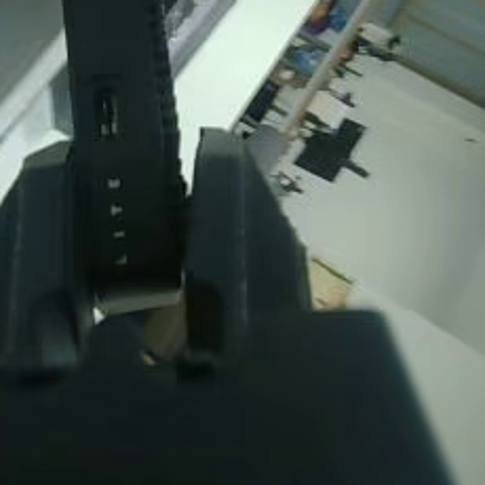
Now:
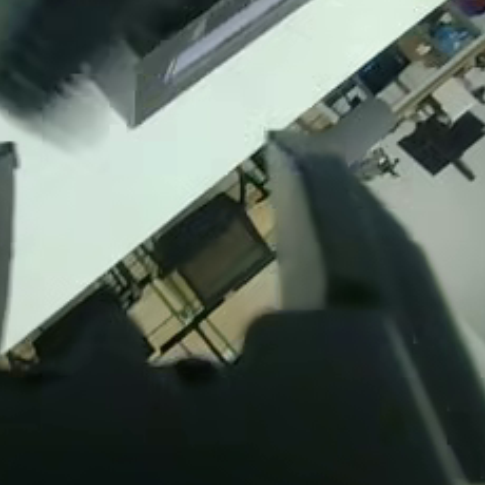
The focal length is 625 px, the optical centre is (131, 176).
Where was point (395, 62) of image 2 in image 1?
[268, 91]
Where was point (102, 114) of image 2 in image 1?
hidden
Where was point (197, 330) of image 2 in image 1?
hidden
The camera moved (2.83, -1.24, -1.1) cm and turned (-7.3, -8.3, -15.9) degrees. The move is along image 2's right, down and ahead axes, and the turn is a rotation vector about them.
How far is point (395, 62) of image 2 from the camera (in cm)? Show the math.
Match in image 1: (268, 91)
Lens distortion: small
Without the rotation = (268, 91) rotated by (7.3, 8.3, 15.9) degrees = (401, 60)
Shift in x = 401 − 395 = 6 px, too small to triangulate
Depth ≈ 332.6 cm
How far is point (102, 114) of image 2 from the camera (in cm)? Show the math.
Match in image 1: hidden, so can't triangulate
Depth ≈ 27.1 cm
